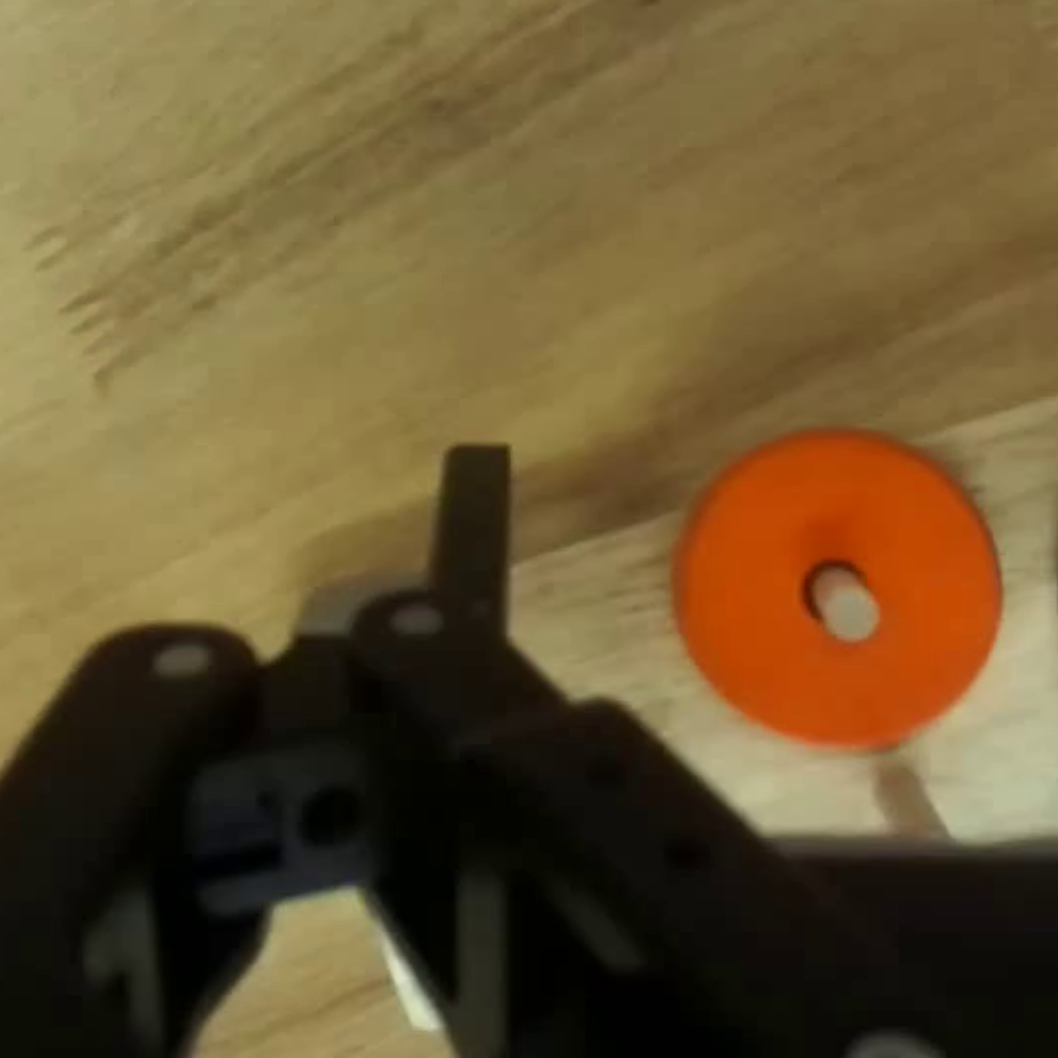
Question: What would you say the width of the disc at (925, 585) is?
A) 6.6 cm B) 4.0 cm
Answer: B) 4.0 cm

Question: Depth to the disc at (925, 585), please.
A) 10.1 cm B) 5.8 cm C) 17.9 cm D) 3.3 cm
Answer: C) 17.9 cm

